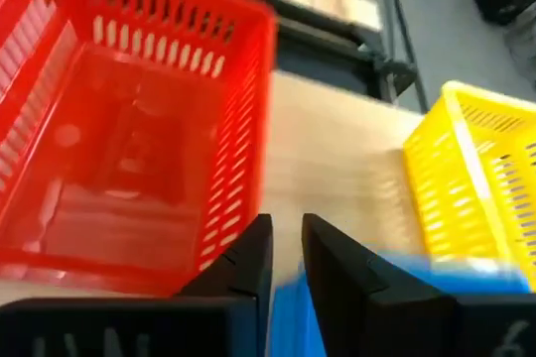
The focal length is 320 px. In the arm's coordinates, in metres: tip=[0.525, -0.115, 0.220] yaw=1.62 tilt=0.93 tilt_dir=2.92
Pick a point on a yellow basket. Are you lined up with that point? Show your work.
Yellow basket: at (494, 160)
Spot straight below the gripper: (239, 278)
Error right in the picture ≈ 0.212 m
Error up in the picture ≈ 0.109 m
Picture right, in the arm's axes = (cos(yaw), sin(yaw)) = (cos(1.62), sin(1.62)) = (-0.049, 0.999)
Picture up, in the arm's axes = (-sin(yaw), cos(yaw)) = (-0.999, -0.049)
Move = error right × picture right + error up × picture up = 0.212 × (-0.049, 0.999) + 0.109 × (-0.999, -0.049) = (-0.119, 0.206) m
Target = tip + move = (0.525, -0.115) + (-0.119, 0.206) = (0.406, 0.091) m
Length of the move = √((-0.119)² + 0.206²) = 0.238 m
Lined up (within 0.02 m)? 0.238 ≥ 0.02, so no
